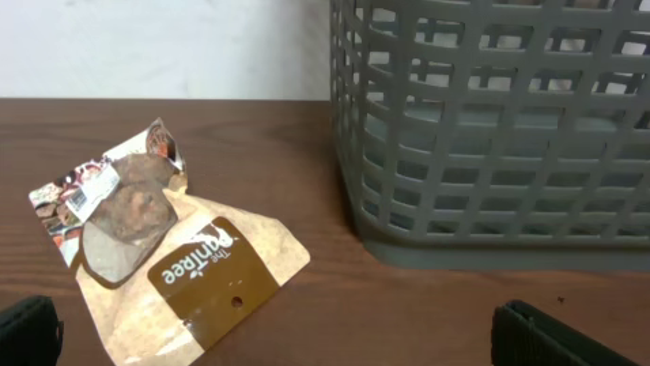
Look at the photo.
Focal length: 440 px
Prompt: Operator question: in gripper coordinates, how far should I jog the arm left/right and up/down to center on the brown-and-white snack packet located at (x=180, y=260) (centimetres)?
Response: You'd move 6.6 cm to the left and 11.6 cm down.

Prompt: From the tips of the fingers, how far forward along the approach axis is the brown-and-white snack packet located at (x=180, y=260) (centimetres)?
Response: Something like 16.9 cm.

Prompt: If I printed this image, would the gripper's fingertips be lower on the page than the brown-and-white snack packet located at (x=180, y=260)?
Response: Yes.

